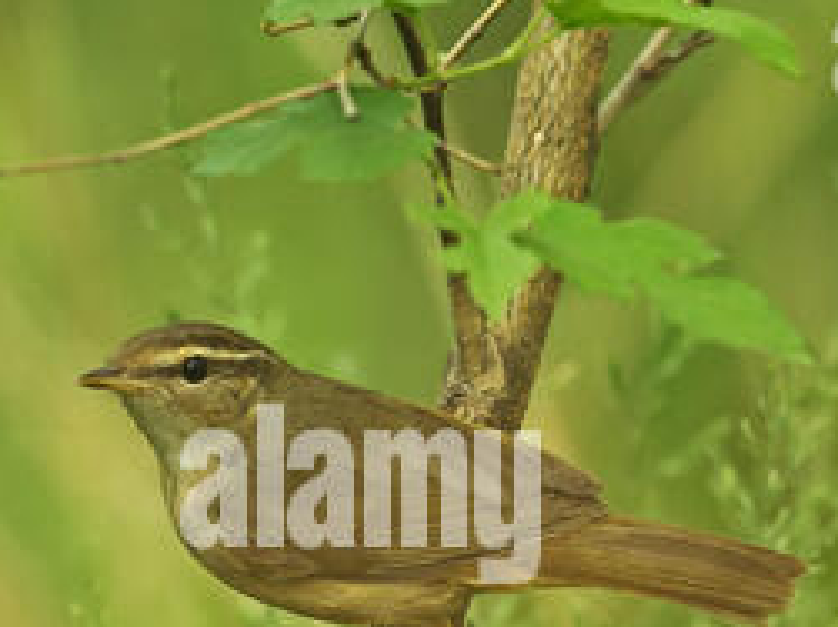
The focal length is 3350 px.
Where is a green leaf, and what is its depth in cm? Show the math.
Location: (615, 268)
Edges: (432, 215), (802, 341)
Size in pixels = sqrt((802 - 432)^2 + (341 - 215)^2) = 391 px
Actual size ≈ 5.5 cm
Distance from the camera = focal length * actual size / size in pixels = 3350 * 5.5 / 391 = 47.1 cm
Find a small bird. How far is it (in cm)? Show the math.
Location: (388, 565)
Edges: (81, 378), (762, 625)
Size in pixels = sqrt((762 - 81)^2 + (625 - 378)^2) = 724 px
Actual size ≈ 13.0 cm
Distance from the camera = focal length * actual size / size in pixels = 3350 * 13.0 / 724 = 60.2 cm
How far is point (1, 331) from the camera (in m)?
0.79
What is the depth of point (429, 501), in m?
0.59
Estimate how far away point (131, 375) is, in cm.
59.6
